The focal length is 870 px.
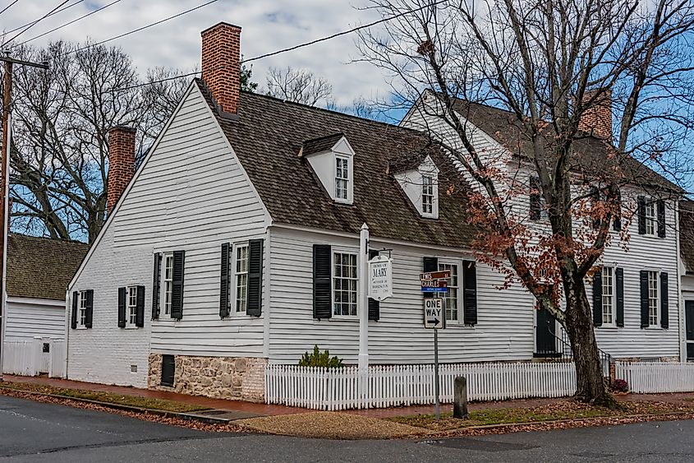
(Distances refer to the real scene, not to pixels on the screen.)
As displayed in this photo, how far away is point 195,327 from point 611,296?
45.9 feet

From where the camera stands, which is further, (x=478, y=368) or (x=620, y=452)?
(x=478, y=368)

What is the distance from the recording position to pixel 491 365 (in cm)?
2142

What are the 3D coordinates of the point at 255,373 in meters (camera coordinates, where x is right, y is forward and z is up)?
(-2.10, 20.05, -3.28)

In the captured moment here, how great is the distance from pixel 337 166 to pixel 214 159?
124 inches

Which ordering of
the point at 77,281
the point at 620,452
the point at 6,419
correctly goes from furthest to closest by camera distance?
the point at 77,281 > the point at 6,419 > the point at 620,452

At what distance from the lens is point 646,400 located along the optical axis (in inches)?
896

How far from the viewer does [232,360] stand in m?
20.8

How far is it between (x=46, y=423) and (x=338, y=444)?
5.63m

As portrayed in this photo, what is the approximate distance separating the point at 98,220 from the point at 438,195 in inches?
945

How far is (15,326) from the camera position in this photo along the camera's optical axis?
33344mm

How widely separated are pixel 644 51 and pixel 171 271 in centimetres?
1301

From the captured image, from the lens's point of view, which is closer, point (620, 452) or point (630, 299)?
point (620, 452)

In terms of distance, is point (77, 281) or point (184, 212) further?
point (77, 281)

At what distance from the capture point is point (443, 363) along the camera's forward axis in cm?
2297

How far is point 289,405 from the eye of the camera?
1902 centimetres

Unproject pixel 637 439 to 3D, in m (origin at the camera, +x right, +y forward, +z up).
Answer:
(4.86, 14.54, -3.47)

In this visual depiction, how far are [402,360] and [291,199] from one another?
526cm

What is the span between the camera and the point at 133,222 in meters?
25.1

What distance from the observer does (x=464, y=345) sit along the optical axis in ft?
79.3

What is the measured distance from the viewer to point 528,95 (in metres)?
20.5

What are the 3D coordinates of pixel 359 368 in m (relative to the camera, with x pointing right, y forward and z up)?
(0.27, 18.91, -2.98)

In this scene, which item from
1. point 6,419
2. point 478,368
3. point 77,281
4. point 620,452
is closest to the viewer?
point 620,452
